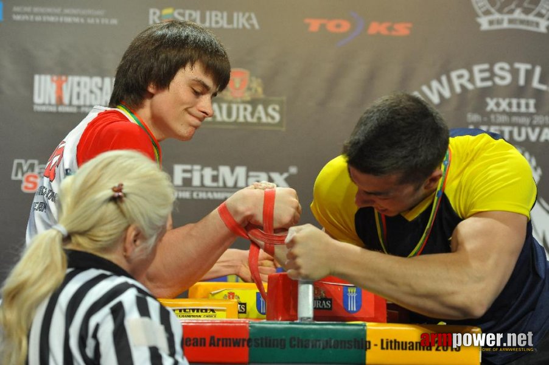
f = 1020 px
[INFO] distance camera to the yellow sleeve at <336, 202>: 2.1 m
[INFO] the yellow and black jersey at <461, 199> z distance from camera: 2.0 m
